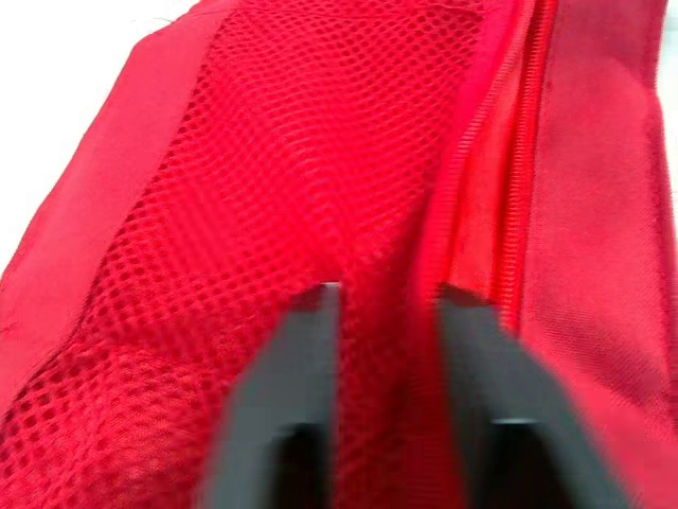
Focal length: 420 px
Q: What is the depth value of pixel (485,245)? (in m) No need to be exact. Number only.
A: 0.10
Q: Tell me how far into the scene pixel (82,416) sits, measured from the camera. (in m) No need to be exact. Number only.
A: 0.09
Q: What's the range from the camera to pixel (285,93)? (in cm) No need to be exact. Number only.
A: 12
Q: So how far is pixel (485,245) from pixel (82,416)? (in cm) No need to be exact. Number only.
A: 10
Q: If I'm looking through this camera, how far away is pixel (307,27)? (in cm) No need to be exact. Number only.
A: 13
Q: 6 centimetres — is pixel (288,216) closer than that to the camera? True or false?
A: false
